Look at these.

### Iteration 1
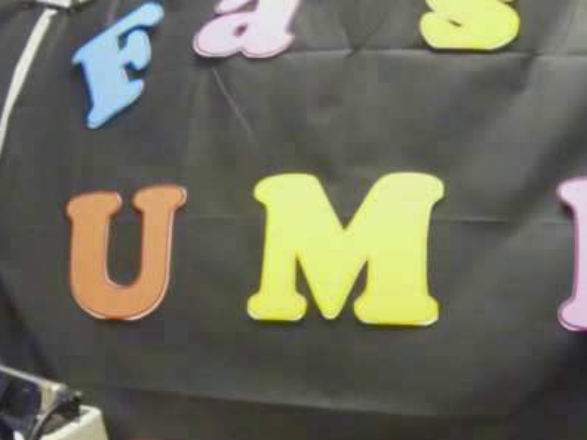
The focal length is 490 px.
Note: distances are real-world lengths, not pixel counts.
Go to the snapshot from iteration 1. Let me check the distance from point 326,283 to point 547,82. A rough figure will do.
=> 578 millimeters
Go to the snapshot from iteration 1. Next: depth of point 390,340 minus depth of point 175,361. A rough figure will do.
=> -128 millimeters

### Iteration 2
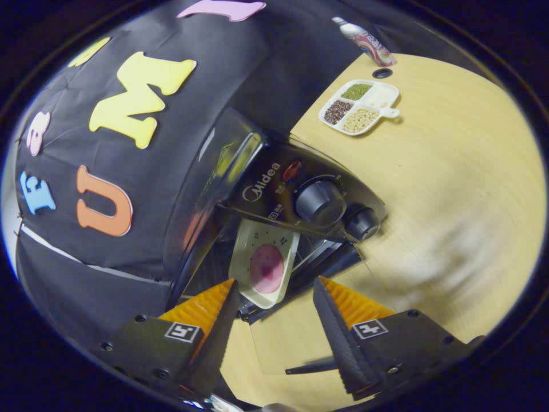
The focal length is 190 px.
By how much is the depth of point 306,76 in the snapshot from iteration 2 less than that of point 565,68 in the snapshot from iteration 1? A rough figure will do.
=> 344 millimeters
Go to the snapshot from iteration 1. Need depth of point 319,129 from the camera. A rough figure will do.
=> 874 millimeters
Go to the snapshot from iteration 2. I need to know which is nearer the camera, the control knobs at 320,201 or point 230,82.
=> the control knobs at 320,201
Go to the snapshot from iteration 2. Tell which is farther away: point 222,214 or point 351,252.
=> point 351,252
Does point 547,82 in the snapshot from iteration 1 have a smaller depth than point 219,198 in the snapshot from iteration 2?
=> nope
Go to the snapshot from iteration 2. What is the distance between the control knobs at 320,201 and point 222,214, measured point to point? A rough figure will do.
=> 68 millimeters
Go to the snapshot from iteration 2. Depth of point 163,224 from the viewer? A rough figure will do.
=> 655 millimeters
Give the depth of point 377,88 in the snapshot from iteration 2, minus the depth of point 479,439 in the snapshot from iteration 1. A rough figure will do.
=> -417 millimeters
